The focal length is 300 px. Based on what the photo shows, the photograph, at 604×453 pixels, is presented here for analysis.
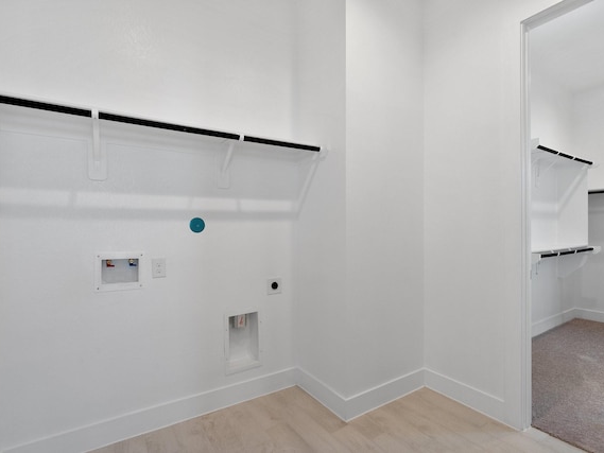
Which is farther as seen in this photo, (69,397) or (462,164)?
(462,164)

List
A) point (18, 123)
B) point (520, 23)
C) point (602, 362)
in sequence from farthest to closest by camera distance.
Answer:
point (602, 362) → point (520, 23) → point (18, 123)

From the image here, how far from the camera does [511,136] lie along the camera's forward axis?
1712 mm

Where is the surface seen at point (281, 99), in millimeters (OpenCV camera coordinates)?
(-146, -906, 2159)

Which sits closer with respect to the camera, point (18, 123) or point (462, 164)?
point (18, 123)

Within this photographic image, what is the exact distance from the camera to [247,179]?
1995mm

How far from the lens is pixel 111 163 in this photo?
157cm

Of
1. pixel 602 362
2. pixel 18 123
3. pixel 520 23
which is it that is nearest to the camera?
pixel 18 123

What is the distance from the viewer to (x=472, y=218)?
1.90 metres

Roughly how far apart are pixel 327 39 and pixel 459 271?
169 cm

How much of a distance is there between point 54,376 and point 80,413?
23 cm

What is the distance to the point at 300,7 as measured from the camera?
2.17 m

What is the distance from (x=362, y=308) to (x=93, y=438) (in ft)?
5.14

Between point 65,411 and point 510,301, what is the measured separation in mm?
2374

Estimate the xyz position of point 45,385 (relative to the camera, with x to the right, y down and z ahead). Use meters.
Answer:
(-1.22, 0.76, 1.41)

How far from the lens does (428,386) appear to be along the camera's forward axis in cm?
212

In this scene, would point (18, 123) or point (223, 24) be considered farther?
point (223, 24)

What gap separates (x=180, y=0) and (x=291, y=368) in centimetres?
245

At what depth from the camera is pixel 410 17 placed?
6.90 feet

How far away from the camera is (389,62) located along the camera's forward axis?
1971 mm

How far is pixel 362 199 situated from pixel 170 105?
4.13 feet

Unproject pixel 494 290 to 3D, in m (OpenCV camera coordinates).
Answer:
(1.11, 0.37, 1.80)

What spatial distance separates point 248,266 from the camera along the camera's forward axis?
2003 mm
